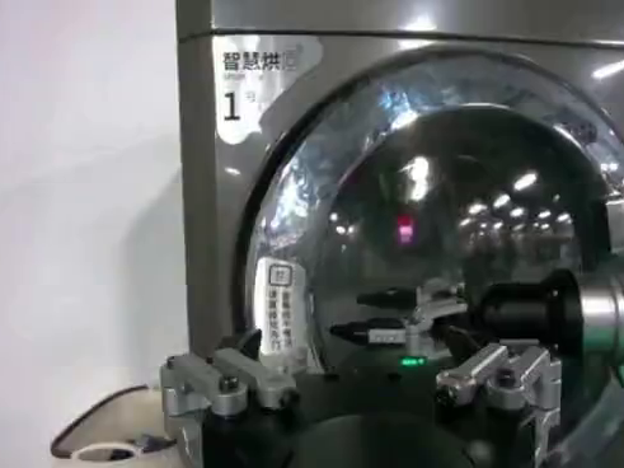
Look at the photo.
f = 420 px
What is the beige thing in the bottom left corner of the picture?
It is a beige object with a dark rim and an oval opening, perhaps a basket or bin.
The spot at (92, 431) vs the spot at (370, 159): how much deeper into the scene is the first?
46.1cm.
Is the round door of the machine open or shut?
It looks shut.
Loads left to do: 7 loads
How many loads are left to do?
7 loads
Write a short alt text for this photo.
A robot gripper in front of a grey dryer with a round, shiny door that reflects the room's lights.
Depth reading at the door at (439, 202)?
50.6cm.
